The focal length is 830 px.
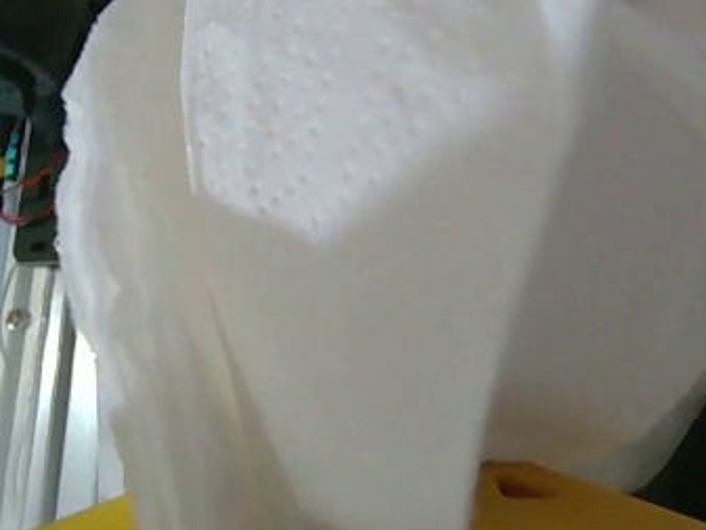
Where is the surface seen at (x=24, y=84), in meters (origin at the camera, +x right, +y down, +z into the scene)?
(-0.149, -0.081, 0.364)

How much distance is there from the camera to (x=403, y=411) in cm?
6.4

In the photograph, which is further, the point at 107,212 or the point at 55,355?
the point at 55,355

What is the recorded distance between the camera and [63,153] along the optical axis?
456mm

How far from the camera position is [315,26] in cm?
6.8

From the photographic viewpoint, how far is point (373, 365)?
0.212ft

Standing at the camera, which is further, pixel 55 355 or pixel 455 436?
pixel 55 355

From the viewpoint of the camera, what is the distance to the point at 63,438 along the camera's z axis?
429mm

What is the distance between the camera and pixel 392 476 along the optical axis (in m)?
0.063

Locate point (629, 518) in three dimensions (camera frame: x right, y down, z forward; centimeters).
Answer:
(2.4, 2.2, 7.5)

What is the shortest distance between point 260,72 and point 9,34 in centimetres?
31.6

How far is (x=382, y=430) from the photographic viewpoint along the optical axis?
6.4 cm

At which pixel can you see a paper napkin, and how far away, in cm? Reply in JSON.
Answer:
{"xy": [373, 185], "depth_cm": 6.5}

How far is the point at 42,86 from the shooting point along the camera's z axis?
36.9 centimetres

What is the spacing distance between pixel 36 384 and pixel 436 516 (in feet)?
1.369
